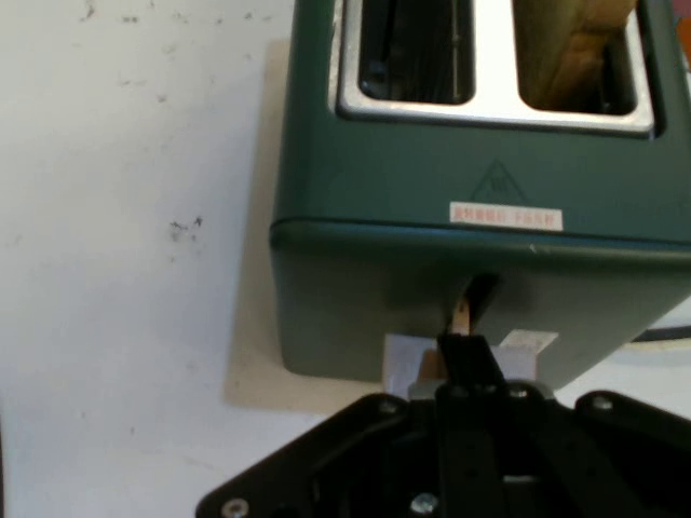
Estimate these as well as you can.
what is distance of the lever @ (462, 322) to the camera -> Depth: 21.1 centimetres.
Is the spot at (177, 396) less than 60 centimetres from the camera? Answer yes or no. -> Yes.
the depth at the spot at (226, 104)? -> 38.4 centimetres, roughly.
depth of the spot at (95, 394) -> Estimated at 31.0 centimetres.
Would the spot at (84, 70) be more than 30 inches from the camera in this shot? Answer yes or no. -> No.
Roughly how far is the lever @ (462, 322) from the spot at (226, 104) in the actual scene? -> Roughly 23.2 centimetres in a straight line.
